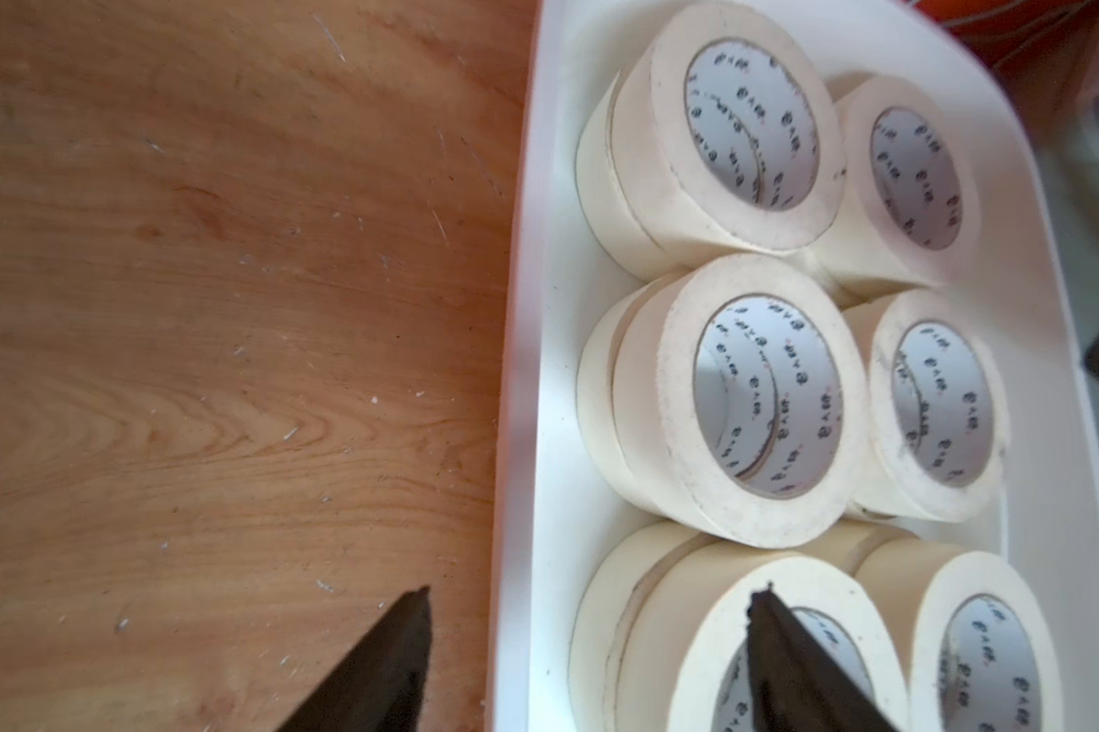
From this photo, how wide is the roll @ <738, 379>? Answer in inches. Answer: 4.5 inches
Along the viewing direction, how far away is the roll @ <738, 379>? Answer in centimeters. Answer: 24.1 centimeters
